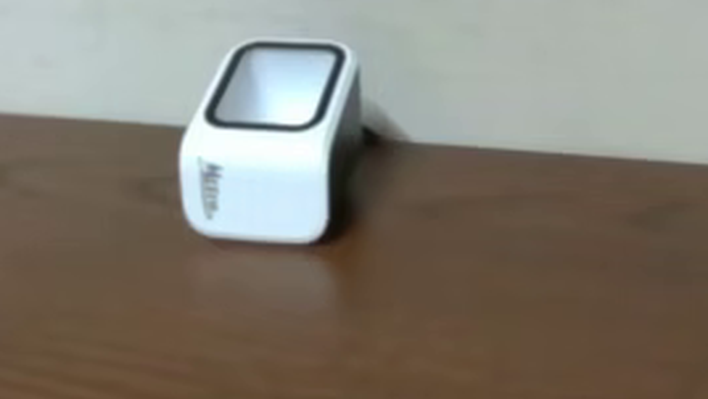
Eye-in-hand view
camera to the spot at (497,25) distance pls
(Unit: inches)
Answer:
22.6 inches.
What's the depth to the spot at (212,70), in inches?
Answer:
It's 25.8 inches away.
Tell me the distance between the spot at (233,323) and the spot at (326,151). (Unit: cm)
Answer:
Roughly 10.6 centimetres.
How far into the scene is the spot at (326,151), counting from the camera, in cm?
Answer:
Roughly 47.8 centimetres from the viewpoint.
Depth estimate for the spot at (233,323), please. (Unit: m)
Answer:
The spot at (233,323) sits about 0.440 metres away.
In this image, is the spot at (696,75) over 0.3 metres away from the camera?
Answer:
Yes.
